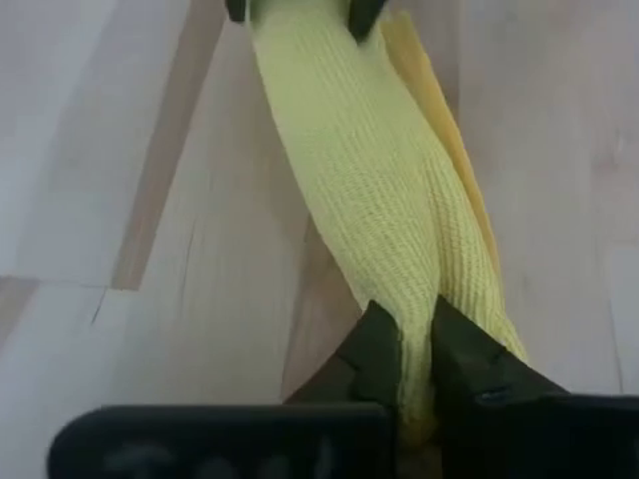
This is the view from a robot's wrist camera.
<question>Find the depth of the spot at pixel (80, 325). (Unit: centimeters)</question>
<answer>approximately 11.1 cm</answer>
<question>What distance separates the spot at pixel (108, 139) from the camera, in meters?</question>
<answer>approximately 0.133 m</answer>
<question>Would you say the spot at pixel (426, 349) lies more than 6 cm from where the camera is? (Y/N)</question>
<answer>Y</answer>
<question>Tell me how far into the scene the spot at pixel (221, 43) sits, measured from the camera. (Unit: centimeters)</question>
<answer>approximately 14.7 cm</answer>
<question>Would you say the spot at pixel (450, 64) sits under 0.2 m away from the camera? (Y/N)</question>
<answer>Y</answer>
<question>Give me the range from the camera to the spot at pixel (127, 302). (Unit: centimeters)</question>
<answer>approximately 11.3 cm</answer>
